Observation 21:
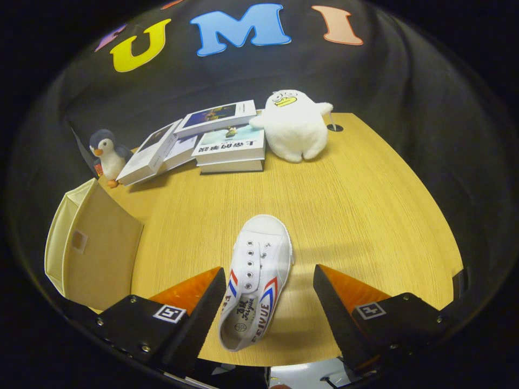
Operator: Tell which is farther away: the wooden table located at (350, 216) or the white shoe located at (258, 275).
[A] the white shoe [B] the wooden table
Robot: B
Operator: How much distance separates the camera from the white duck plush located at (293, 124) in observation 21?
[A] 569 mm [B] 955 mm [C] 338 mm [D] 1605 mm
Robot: C
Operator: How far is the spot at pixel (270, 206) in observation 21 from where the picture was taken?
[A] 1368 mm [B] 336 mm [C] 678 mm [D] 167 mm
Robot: B
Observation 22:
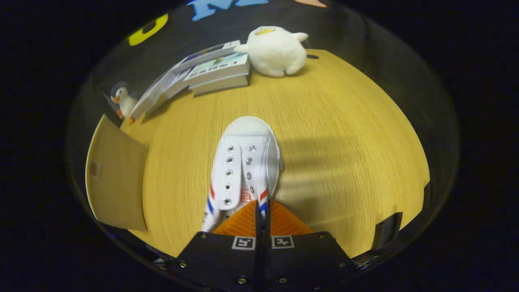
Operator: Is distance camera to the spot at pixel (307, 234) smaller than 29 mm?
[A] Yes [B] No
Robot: B
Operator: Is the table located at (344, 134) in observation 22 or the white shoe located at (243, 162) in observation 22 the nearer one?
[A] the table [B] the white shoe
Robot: B
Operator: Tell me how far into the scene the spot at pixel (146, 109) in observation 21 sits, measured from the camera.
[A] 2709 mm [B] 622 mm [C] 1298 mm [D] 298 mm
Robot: B
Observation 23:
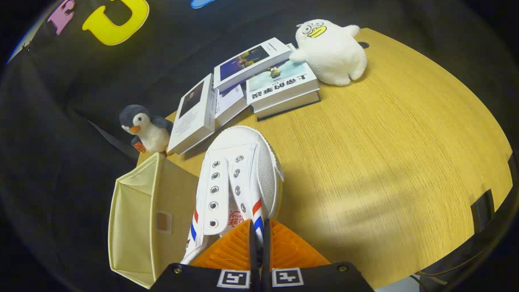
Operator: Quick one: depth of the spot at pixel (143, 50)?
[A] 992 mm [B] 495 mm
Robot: B
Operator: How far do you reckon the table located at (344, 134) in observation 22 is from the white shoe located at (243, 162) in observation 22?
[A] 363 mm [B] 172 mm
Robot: B
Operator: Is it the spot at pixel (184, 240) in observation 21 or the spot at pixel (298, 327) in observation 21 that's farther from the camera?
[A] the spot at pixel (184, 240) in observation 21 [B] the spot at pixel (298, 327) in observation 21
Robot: A
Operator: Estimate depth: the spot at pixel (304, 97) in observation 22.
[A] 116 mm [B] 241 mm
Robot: B
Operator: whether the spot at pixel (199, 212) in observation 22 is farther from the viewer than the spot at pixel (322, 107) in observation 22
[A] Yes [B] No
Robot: B
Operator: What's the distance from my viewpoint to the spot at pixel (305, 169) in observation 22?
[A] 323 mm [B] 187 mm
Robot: B
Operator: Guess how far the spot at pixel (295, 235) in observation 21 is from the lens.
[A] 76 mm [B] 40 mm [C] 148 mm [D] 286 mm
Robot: D
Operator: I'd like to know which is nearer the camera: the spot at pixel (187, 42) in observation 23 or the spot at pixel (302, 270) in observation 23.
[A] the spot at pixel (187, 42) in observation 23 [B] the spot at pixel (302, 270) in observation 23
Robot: B
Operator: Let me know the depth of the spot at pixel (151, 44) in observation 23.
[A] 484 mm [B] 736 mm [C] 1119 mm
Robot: A
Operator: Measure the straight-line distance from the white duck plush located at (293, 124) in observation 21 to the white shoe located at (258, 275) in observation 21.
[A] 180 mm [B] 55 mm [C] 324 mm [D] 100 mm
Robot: C
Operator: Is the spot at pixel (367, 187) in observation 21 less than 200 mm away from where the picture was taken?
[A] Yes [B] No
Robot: B
